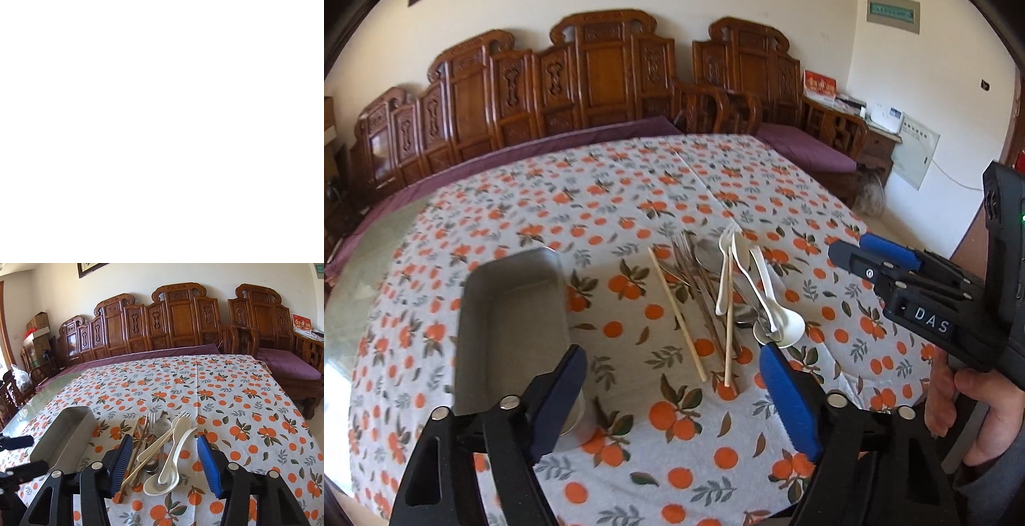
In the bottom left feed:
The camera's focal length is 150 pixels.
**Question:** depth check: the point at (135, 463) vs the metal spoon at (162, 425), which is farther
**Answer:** The metal spoon at (162, 425).

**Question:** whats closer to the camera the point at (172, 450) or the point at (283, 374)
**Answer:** The point at (172, 450).

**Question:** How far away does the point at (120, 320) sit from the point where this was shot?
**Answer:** Roughly 134.6 cm.

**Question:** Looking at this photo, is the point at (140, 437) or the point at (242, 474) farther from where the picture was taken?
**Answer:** The point at (140, 437).

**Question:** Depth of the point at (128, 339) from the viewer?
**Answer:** Roughly 139.8 cm.

